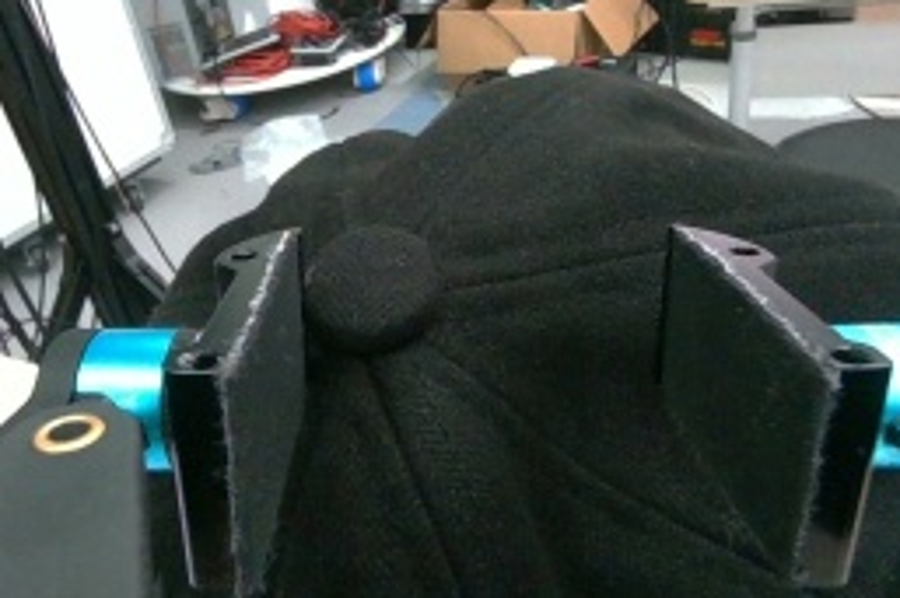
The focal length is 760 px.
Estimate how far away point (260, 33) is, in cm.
284.2
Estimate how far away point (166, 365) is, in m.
0.07
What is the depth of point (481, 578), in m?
0.10
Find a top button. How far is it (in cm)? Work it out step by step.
Location: (365, 288)
Edges: (360, 227), (385, 350)
Apparent size = √((385 - 360)² + (350 - 227)²) = 126 px
True size ≈ 1.7 cm
Distance from the camera = focal length · true size / apparent size = 760 · 1.7 / 126 = 10.3 cm
